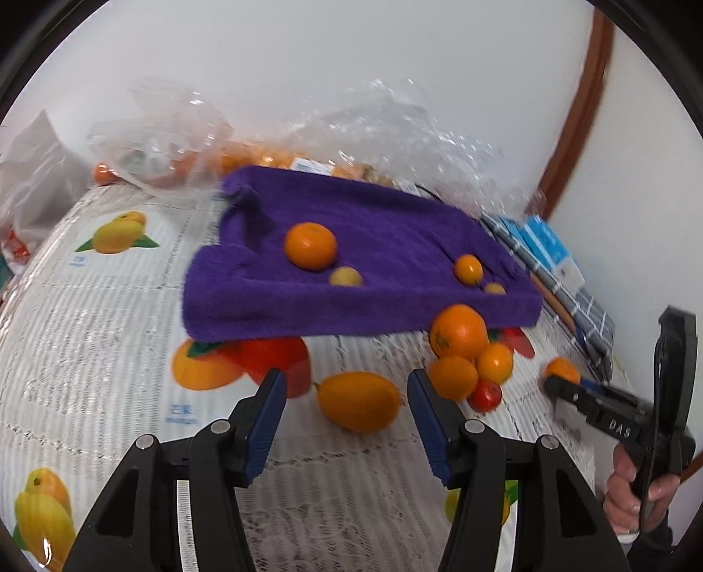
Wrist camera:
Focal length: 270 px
<question>Looking at the oval orange fruit at x=358, y=401, how wide is it? Give it in cm.</question>
<answer>4.3</answer>
<question>What is the distance between the small red apple at x=486, y=395 and the yellowish small fruit at x=346, y=277, measured point to point? Give it in cm.</question>
<answer>12.8</answer>
<question>Estimate the camera's range to the mandarin. Give it in cm.</question>
<answer>19.7</answer>
<question>Can you tell how far the yellowish small fruit at x=346, y=277 is from the camera? Give it in cm.</question>
<answer>18.9</answer>
